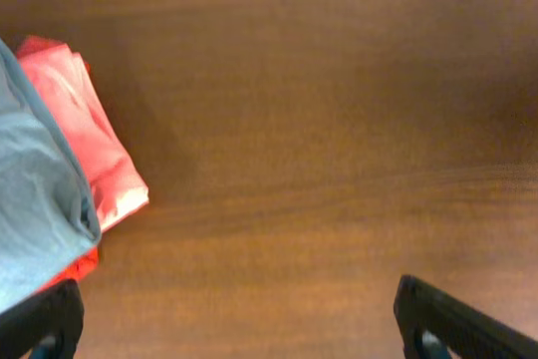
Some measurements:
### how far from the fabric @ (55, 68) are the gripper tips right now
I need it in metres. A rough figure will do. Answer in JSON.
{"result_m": 0.29}

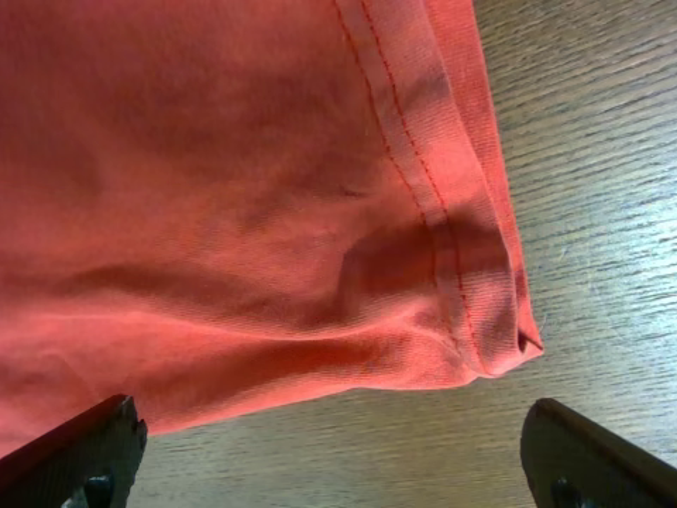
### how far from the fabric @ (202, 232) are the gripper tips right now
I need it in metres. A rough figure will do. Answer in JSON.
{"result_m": 0.07}

